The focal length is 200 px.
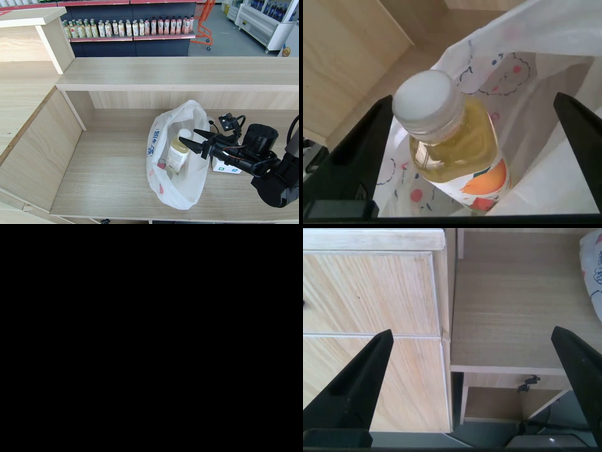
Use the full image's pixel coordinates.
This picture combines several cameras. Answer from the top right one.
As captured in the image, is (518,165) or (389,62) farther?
(389,62)

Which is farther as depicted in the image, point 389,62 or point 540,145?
point 389,62

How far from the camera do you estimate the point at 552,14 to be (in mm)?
156

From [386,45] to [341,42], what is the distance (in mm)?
99

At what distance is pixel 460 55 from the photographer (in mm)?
166

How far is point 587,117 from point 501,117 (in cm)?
16.9

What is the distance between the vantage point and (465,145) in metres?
0.124

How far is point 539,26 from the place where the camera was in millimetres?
161

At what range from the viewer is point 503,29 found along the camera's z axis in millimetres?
161

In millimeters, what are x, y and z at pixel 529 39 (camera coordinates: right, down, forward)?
(64, -61, 167)

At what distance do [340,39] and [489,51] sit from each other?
1.284 feet

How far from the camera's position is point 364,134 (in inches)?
3.41

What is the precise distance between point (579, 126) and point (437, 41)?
0.452 meters

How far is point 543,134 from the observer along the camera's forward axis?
0.217 m

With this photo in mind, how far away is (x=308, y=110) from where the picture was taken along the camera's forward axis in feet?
1.481

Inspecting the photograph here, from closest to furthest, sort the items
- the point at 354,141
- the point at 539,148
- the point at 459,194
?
the point at 354,141, the point at 459,194, the point at 539,148

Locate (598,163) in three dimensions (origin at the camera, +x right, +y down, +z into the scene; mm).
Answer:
(58, 21, 79)
